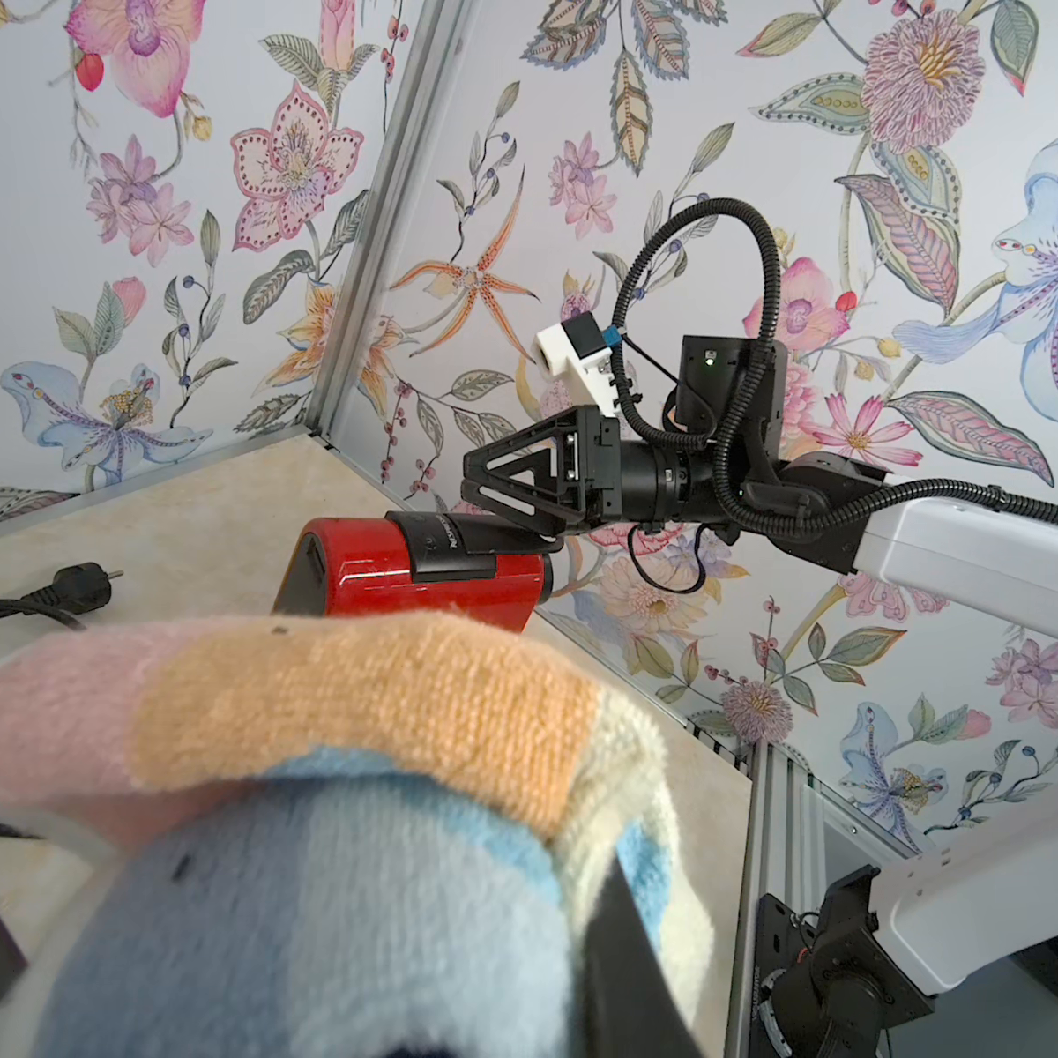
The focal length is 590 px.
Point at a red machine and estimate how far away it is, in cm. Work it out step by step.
Location: (409, 560)
Endpoints: (294, 558), (551, 576)
Apparent size = √((551 - 294)² + (576 - 558)²) = 258 px
Actual size ≈ 19.6 cm
Depth = focal length × actual size / apparent size = 590 × 19.6 / 258 = 44.8 cm
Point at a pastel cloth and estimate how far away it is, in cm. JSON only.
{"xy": [420, 843], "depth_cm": 6.9}
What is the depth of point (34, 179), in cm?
41.0
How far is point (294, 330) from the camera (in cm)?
73.1
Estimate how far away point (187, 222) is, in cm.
52.8
